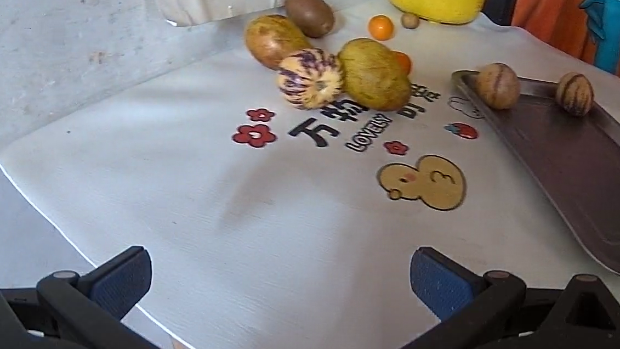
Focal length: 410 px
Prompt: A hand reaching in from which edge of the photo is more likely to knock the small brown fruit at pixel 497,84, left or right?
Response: right

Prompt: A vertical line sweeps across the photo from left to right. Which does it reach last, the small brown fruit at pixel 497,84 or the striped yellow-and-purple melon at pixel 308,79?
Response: the small brown fruit

